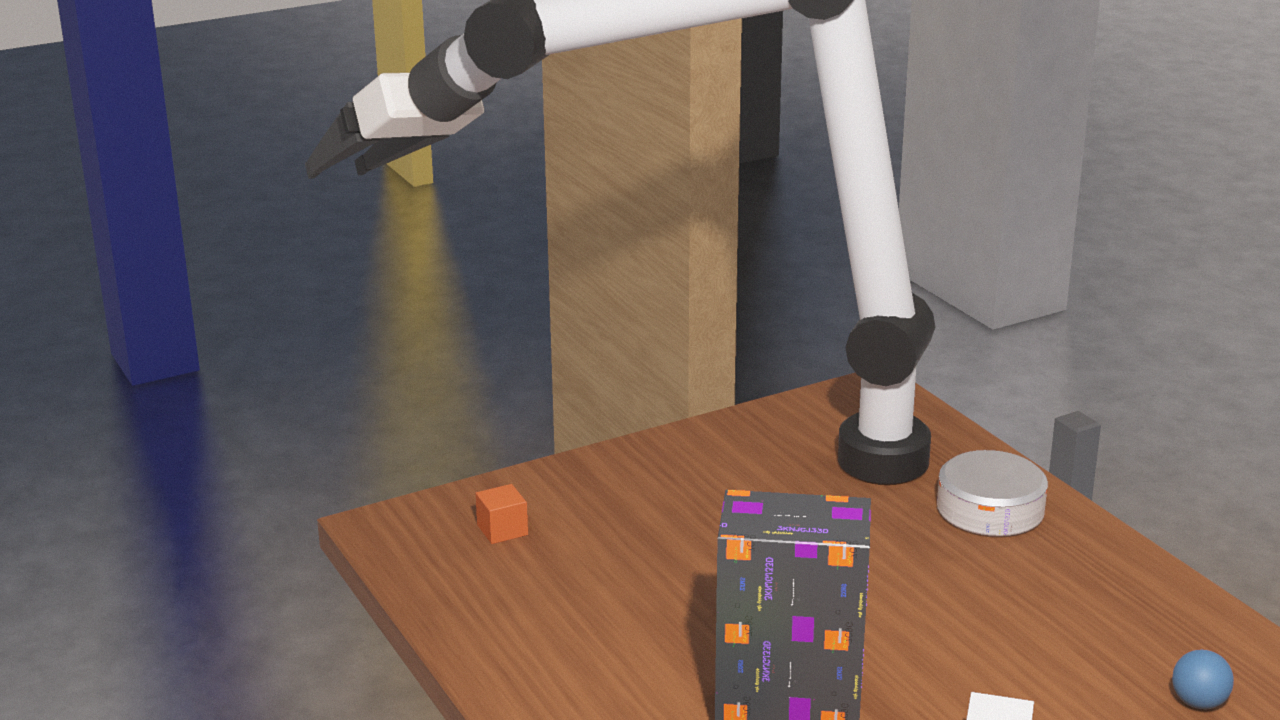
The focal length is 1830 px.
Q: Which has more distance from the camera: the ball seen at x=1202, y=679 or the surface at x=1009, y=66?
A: the surface at x=1009, y=66
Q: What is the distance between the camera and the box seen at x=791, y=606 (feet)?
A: about 3.8 ft
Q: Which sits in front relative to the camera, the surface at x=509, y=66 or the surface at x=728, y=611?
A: the surface at x=728, y=611
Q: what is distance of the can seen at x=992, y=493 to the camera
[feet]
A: about 4.7 ft
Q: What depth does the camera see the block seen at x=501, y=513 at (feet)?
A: about 4.7 ft
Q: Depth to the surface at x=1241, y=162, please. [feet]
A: about 14.4 ft
